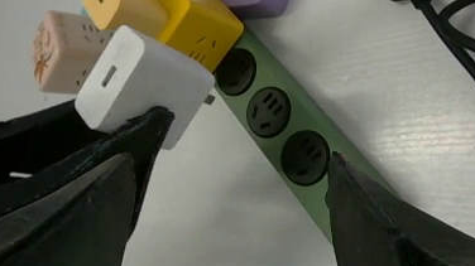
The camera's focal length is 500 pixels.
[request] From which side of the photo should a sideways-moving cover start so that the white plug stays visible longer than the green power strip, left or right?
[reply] Right.
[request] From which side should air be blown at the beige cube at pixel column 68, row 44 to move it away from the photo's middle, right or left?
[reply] Right.
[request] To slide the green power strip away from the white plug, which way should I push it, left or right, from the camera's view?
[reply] Right.
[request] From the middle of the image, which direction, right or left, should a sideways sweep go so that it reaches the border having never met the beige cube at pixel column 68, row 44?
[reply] Right.
